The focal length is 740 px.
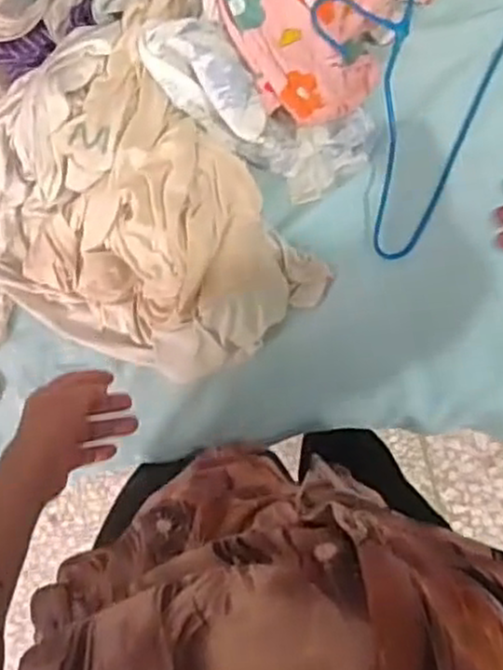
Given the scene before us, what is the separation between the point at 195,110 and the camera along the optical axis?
0.691 meters

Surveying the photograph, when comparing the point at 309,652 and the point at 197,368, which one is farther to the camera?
the point at 197,368

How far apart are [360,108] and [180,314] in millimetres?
270

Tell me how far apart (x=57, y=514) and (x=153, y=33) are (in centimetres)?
101.5

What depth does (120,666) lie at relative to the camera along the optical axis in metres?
0.271

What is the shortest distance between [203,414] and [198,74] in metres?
0.345

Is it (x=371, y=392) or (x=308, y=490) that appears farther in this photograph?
(x=371, y=392)

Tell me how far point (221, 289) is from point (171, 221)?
83 millimetres

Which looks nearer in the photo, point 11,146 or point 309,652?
point 309,652

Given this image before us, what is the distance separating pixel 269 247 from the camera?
0.733 meters

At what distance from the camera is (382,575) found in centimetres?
28.8

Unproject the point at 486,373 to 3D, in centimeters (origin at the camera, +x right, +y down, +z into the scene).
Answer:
(23.3, 3.5, 78.7)

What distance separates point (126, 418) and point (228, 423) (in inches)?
6.37

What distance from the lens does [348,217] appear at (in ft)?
2.483

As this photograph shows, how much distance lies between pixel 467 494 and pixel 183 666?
119.6 cm

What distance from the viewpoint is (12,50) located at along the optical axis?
697mm

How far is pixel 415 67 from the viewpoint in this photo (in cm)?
73.7

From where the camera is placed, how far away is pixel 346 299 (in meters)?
0.772

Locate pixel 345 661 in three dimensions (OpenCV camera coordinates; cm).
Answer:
(2.9, 10.4, 26.1)

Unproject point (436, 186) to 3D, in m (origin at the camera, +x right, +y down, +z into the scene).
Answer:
(0.184, -0.151, 0.752)

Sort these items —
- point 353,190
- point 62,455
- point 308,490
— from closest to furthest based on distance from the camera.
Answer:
1. point 308,490
2. point 62,455
3. point 353,190

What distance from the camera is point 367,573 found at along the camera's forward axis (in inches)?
11.30

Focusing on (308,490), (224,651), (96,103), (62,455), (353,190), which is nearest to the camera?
(224,651)
